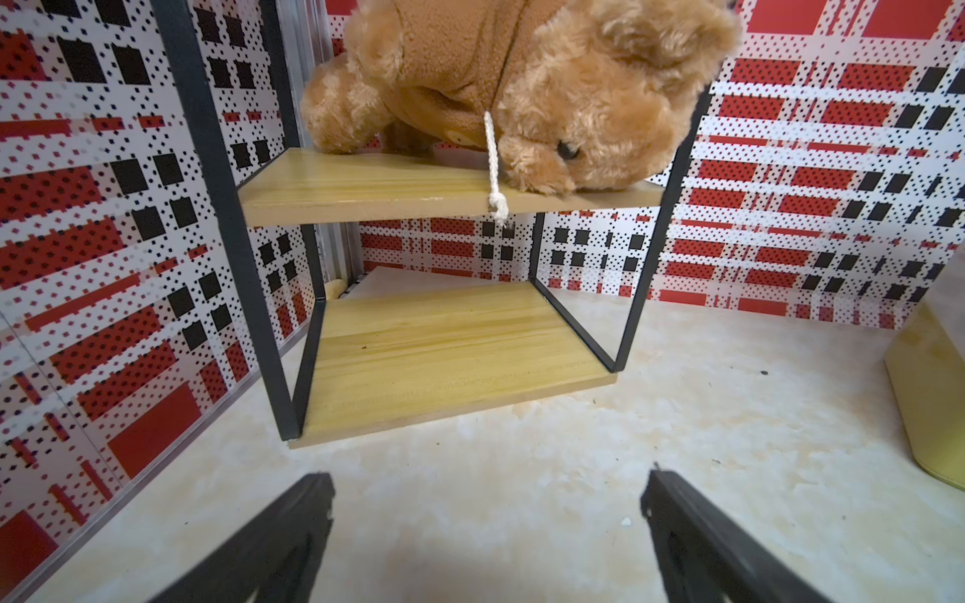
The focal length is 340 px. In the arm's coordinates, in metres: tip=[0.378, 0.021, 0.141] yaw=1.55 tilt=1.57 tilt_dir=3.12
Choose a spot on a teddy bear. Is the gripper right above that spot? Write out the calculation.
Teddy bear: pixel (588, 76)
Spot straight below the gripper: below the picture
Gap right in the picture ≈ 0.046 m
Gap up in the picture ≈ 0.142 m
Picture right, in the arm's axes = (cos(yaw), sin(yaw)) = (cos(1.55), sin(1.55)) = (0.021, 1.000)
Picture up, in the arm's axes = (-sin(yaw), cos(yaw)) = (-1.000, 0.021)
Move = gap right · picture right + gap up · picture up = 0.046 · (0.021, 1.000) + 0.142 · (-1.000, 0.021) = (-0.141, 0.049) m
New position = tip + move = (0.378, 0.021) + (-0.141, 0.049) = (0.237, 0.070) m
Length of the move = √((-0.141)² + 0.049²) = 0.149 m
Lined up (within 0.02 m)? 0.149 ≥ 0.02, so no
